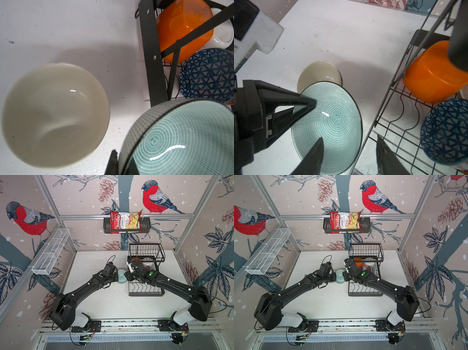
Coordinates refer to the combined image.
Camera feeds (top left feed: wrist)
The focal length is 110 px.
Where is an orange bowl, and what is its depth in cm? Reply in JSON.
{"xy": [181, 27], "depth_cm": 19.5}
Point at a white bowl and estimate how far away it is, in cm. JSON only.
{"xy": [223, 36], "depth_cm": 26.7}
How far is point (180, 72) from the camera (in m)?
0.28
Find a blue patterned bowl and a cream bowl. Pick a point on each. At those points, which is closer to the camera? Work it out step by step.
Blue patterned bowl: at (209, 73), depth ≈ 25.6 cm
Cream bowl: at (54, 115), depth ≈ 17.7 cm
Comparison: 17.7 < 25.6
Answer: cream bowl
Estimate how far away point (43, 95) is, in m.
0.15
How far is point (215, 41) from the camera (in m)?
0.26
